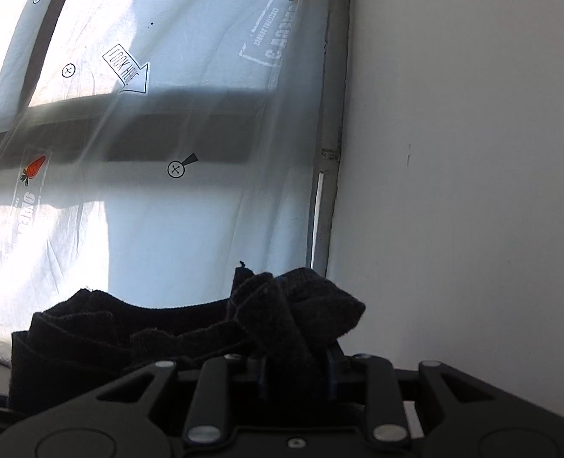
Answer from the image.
<question>Guess how far the arrow at pixel 126,74 is from the lens. I need it in inches. A rough figure will do.</question>
<answer>About 18 inches</answer>
<question>Guess how far point 363,135 is from the lens. I need it in inches. A rough figure will do.</question>
<answer>About 14 inches</answer>
<question>Guess how far point 421,233 is from the lens. I need it in inches. A rough figure will do.</question>
<answer>About 8 inches</answer>
<question>Guess how far point 158,181 is from the lens. I need it in inches. A rough figure will do.</question>
<answer>About 18 inches</answer>
